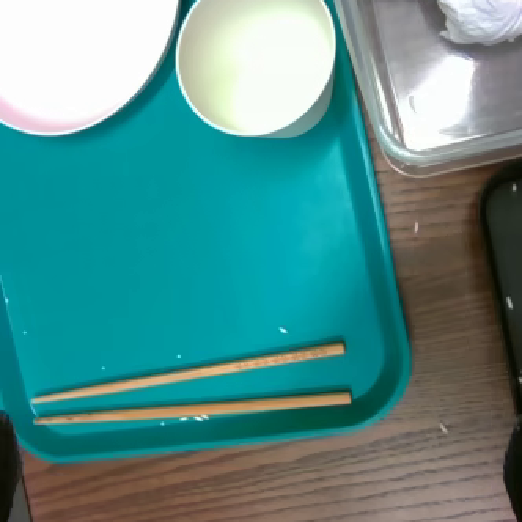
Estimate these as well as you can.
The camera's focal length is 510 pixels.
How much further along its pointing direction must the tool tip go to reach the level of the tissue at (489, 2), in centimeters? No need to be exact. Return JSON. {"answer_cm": 21}
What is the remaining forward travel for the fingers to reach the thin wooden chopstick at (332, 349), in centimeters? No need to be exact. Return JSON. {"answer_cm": 20}
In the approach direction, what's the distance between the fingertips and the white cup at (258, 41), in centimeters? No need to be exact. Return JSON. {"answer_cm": 19}
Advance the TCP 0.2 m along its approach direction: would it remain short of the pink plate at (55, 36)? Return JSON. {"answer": true}
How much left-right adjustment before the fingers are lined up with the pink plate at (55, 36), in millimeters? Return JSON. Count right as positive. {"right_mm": -145}
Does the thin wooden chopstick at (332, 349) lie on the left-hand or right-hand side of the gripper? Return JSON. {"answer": "right"}
